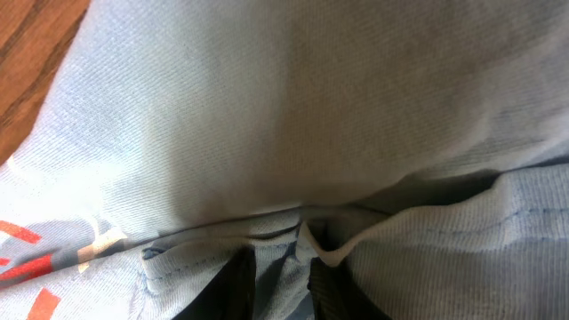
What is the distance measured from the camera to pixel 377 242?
0.086 meters

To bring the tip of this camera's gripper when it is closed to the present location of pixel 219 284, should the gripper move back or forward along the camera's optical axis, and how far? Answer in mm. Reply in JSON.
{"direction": "back", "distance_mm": 28}

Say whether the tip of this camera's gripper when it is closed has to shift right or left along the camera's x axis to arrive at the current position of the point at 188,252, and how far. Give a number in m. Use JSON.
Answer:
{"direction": "left", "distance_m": 0.032}

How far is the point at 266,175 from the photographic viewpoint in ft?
0.287

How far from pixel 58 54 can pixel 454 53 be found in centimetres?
11.0

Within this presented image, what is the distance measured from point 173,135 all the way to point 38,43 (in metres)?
0.048

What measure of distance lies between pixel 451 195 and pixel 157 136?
9.0 cm

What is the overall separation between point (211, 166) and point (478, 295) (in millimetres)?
86

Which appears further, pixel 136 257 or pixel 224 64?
pixel 136 257

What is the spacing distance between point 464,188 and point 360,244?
0.035 metres

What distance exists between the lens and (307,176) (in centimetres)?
8.6

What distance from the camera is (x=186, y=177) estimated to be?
3.53 inches

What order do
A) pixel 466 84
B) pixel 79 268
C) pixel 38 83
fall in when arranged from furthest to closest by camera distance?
1. pixel 79 268
2. pixel 38 83
3. pixel 466 84

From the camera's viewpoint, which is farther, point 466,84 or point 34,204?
point 34,204

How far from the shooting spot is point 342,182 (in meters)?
0.086

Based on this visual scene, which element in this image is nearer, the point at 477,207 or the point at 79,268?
the point at 477,207

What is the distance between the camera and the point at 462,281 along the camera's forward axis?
0.081 m

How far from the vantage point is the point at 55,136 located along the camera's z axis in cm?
8.8

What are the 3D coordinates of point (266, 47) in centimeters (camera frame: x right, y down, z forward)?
(-0.4, -2.9, 7.6)

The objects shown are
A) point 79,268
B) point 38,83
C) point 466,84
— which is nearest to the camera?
point 466,84

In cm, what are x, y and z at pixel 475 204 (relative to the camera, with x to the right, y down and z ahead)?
(5.2, 1.2, 7.8)

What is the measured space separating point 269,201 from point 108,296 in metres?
0.077

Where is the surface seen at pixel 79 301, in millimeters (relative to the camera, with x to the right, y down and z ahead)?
(-80, 57, 113)

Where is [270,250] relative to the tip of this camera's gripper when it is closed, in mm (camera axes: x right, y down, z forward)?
(-4, -4, 1)

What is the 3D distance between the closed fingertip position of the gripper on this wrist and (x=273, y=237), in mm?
9

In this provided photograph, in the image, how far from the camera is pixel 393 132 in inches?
3.01

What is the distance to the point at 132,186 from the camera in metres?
0.094
